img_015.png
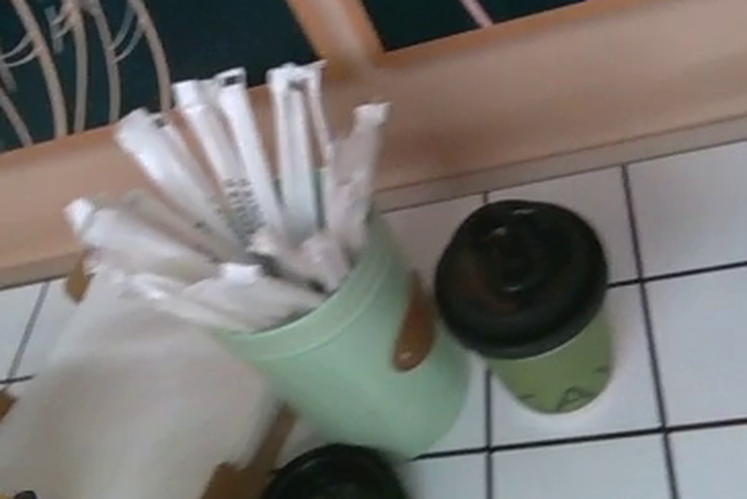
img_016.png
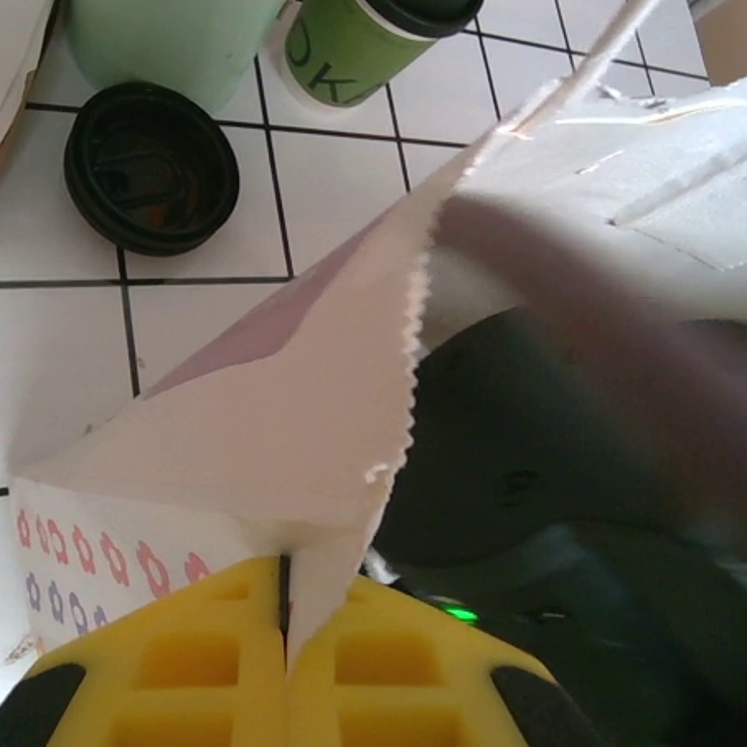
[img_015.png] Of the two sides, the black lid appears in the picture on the right.
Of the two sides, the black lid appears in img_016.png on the left.
